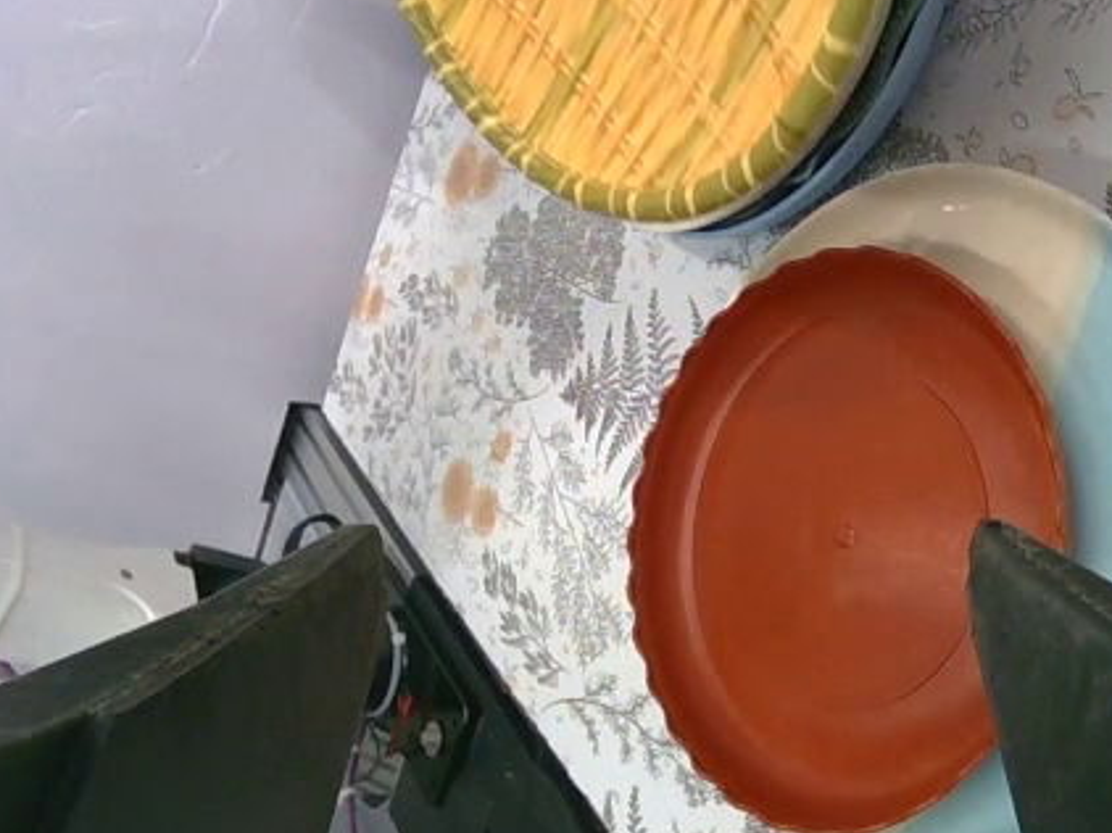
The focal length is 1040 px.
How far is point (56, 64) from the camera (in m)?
0.68
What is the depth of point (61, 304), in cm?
74.5
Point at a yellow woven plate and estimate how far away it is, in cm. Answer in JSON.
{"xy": [660, 19], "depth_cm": 25.1}
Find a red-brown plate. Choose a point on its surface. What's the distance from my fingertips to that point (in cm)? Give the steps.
Where the fingertips would meet: at (676, 545), depth ≈ 14.9 cm
Red-brown plate: at (857, 415), depth ≈ 32.5 cm
Ahead = object depth - fingertip depth = 32.5 - 14.9 = 17.6 cm
Right of the fingertips ≈ 5.5 cm
Down from the fingertips ≈ -1.8 cm
Distance = sqrt(ahead^2 + right^2 + down^2) = sqrt(17.6^2 + 5.5^2 + (-1.8)^2) = 18.5 cm
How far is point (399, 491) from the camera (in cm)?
69.9
